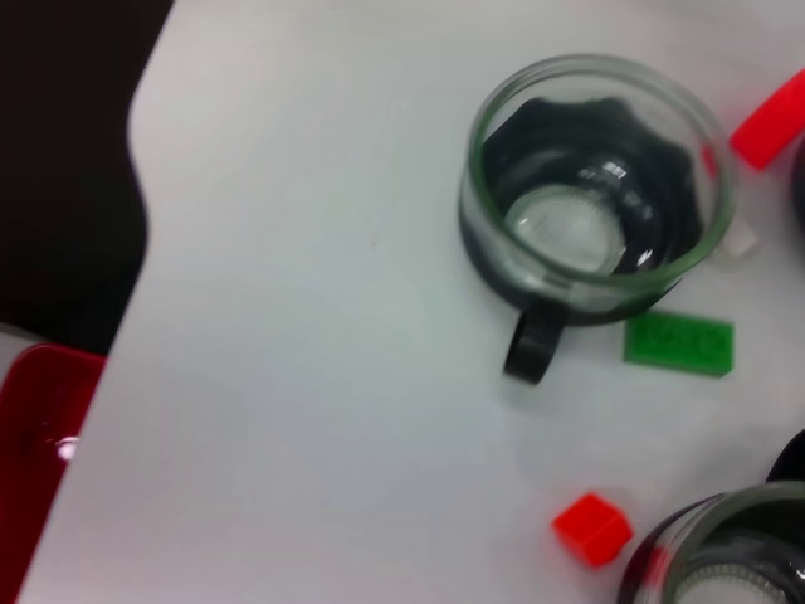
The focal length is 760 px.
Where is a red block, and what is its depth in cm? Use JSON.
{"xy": [591, 530], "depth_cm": 22.4}
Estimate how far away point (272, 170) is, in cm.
27.0
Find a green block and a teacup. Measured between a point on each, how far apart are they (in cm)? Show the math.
Green block: at (679, 344), depth ≈ 25.0 cm
Teacup: at (585, 203), depth ≈ 26.7 cm
Offset in the image plane ≈ 5.5 cm
Depth offset = 26.7 - 25.0 = 1.7 cm
Straight-line distance = √(offset in the image plane² + depth offset²) = √(5.5² + 1.7²) = 5.8 cm
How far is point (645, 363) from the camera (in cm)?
25.0
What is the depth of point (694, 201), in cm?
23.5
